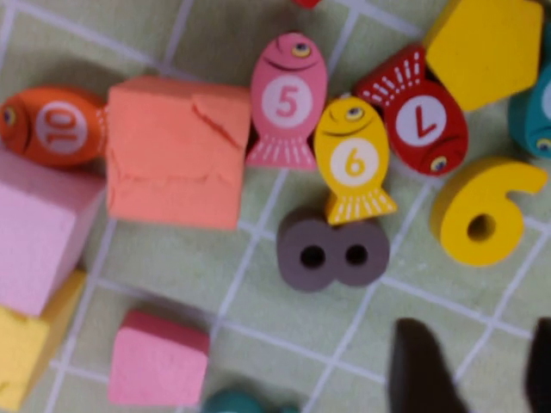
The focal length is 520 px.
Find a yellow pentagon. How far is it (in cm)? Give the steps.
Pixel: (486, 47)
Edges: (426, 55), (539, 55)
Size in the image = 539 - 426 = 113 px
Physical size ≈ 3.4 cm
Distance = focal length * physical size / size in the image = 520 * 3.4 / 113 = 15.6 cm
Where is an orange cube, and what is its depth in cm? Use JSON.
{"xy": [173, 151], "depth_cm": 14.1}
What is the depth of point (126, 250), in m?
0.19
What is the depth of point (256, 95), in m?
0.16
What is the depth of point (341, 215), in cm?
17.3
